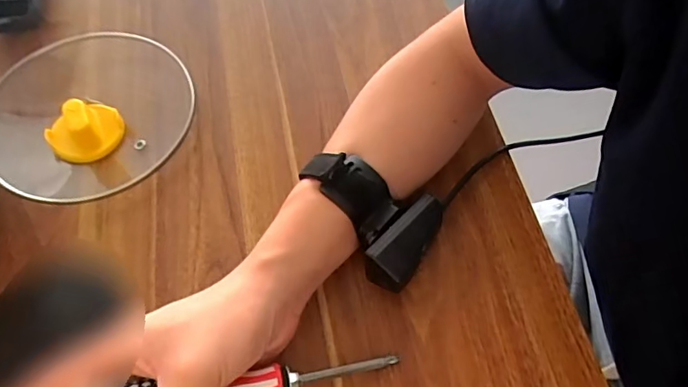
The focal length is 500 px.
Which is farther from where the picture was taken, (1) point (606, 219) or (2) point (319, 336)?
(2) point (319, 336)

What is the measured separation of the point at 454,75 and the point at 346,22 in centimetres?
17.6

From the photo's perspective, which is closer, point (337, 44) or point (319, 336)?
point (319, 336)

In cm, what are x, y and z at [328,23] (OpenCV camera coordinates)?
(-1.6, -17.4, 50.3)

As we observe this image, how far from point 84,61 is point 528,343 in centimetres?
45.4

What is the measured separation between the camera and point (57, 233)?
406 millimetres

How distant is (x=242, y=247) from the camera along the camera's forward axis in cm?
39.2

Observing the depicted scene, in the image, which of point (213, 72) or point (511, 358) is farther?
point (213, 72)

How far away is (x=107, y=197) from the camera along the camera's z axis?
1.354 feet

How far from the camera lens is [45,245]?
406 mm

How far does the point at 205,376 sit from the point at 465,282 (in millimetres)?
186

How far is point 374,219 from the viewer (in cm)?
35.4

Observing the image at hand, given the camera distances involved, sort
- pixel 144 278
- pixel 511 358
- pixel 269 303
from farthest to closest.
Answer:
pixel 144 278 > pixel 511 358 > pixel 269 303

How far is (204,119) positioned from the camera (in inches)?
17.63

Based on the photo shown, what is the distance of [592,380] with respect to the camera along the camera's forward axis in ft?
1.11

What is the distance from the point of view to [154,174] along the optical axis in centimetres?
42.2

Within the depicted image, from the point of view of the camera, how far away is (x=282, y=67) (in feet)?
1.56

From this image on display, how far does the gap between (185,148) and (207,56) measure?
10.5 cm

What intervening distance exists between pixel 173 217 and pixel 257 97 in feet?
0.42

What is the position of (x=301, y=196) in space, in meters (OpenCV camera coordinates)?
(-0.027, 0.001, 0.344)

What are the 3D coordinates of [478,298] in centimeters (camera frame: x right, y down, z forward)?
(9.8, 7.6, 36.6)

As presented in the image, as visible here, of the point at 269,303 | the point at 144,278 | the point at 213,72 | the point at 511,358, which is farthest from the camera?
the point at 213,72

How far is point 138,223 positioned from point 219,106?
0.12 metres
